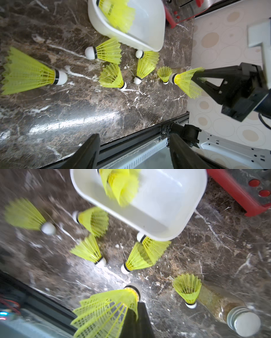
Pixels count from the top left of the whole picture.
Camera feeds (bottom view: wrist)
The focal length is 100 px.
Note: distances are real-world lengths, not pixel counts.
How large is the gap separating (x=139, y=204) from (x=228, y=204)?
228 mm

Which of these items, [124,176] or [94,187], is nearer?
[124,176]

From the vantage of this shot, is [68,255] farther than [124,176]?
Yes

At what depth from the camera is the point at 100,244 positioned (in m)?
0.268

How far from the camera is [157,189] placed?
0.245 metres

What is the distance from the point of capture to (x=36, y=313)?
0.953ft

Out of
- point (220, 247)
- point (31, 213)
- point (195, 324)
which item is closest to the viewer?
point (31, 213)

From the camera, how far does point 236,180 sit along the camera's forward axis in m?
0.198

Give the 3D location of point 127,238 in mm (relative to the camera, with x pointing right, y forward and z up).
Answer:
(-21, 264, 38)

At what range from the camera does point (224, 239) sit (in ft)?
0.845

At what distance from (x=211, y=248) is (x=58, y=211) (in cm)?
41.2

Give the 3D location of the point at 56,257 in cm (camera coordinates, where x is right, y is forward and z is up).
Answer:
(-21.5, 27.5, -0.9)

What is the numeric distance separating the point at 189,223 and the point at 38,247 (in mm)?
407

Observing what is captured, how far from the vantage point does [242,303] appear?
0.586 ft

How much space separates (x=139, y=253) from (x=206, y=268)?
0.195 meters

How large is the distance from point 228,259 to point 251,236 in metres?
0.079

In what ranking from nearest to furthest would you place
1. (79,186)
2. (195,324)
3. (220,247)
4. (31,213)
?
(79,186)
(31,213)
(220,247)
(195,324)

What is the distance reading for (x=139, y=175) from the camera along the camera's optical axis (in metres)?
0.241

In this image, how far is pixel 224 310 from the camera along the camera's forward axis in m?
0.183

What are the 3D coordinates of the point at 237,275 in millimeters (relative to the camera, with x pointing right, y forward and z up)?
(276, 267, -56)

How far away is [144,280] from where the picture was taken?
0.276 metres

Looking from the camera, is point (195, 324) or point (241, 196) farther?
point (195, 324)

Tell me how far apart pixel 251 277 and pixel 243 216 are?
0.157m
